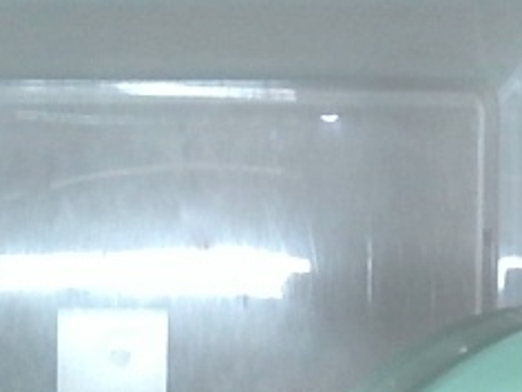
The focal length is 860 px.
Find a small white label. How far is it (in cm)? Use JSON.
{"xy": [111, 353], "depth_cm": 34.1}
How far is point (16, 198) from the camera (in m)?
0.342
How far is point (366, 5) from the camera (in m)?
0.256
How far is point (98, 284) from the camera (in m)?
0.341
